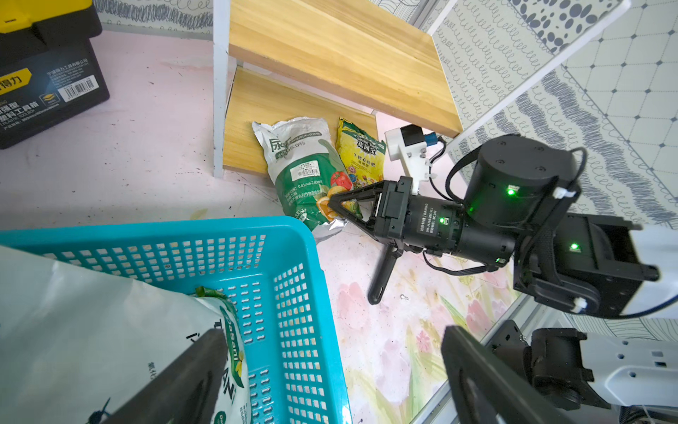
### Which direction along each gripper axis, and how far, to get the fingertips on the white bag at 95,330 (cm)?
12.9 centimetres to the left, 2.5 centimetres down, 2.3 centimetres forward.

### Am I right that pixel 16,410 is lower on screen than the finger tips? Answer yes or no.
Yes.

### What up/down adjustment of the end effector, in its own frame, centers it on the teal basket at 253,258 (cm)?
10.2 centimetres down.

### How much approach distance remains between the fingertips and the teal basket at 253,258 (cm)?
~17.8 centimetres.

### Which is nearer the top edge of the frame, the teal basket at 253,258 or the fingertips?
The teal basket at 253,258.

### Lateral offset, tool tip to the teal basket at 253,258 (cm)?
10.3 centimetres to the left.

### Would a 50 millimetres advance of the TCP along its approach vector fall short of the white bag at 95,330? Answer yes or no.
No.

